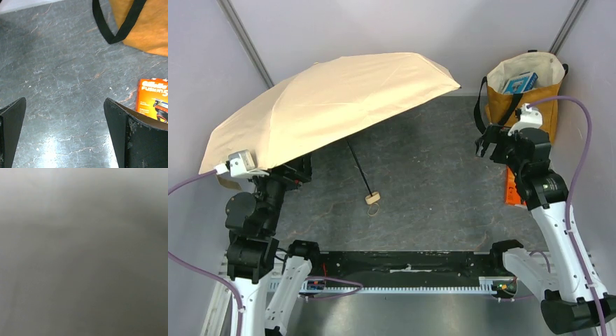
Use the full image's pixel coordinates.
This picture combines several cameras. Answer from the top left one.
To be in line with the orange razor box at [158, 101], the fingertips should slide 10 inches to the right.
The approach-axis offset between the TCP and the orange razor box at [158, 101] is 4 inches.
